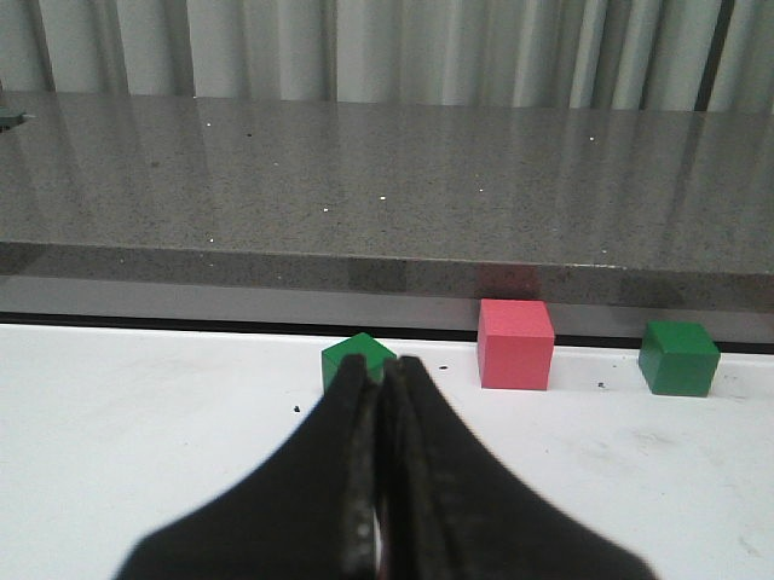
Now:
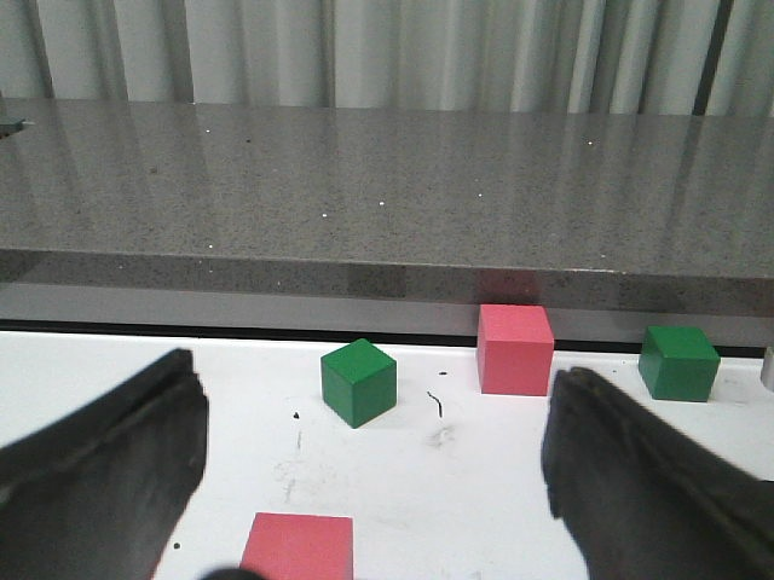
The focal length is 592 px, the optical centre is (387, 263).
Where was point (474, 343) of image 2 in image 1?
[475, 338]
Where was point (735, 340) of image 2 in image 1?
[736, 335]
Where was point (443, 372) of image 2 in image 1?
[443, 367]
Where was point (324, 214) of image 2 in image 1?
[325, 208]
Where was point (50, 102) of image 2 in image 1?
[50, 95]
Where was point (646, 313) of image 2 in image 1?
[646, 309]
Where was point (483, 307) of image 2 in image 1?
[483, 302]
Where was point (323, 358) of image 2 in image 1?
[324, 352]
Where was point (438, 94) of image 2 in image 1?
[439, 90]
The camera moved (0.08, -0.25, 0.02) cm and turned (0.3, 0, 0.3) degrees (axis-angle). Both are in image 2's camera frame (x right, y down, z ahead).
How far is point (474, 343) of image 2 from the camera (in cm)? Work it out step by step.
Match in image 1: (475, 338)
Lens distortion: small
With the camera's turn undone = (475, 338) rotated by (-0.3, 0, -0.3) degrees = (475, 341)
Disparity in y = 341 - 343 = -2 px, too small to triangulate
Depth ≈ 61.0 cm
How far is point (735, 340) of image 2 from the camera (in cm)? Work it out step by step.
Match in image 1: (736, 335)
Lens distortion: small
With the camera's turn undone = (736, 335) rotated by (-0.3, 0, -0.3) degrees = (737, 336)
Disparity in y = 336 - 340 = -4 px, too small to triangulate
Depth ≈ 58.7 cm
